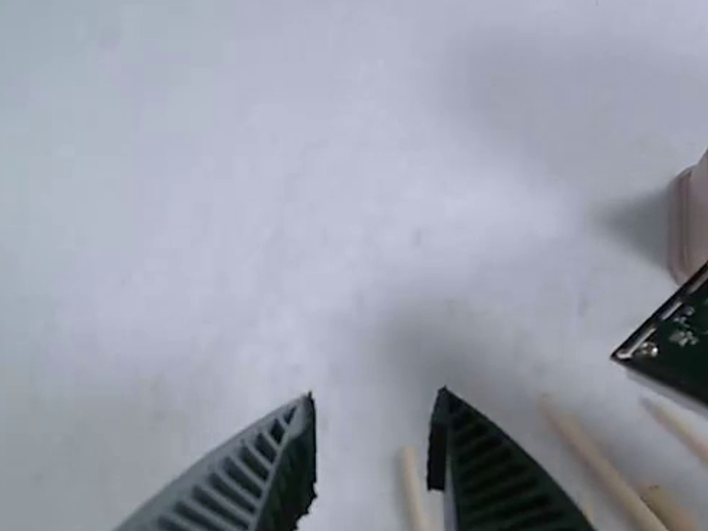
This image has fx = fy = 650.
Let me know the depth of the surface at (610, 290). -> 0.265 m
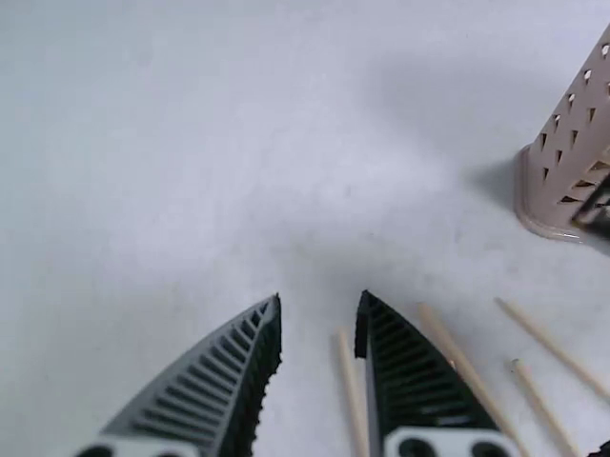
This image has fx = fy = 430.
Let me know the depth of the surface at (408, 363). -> 0.098 m
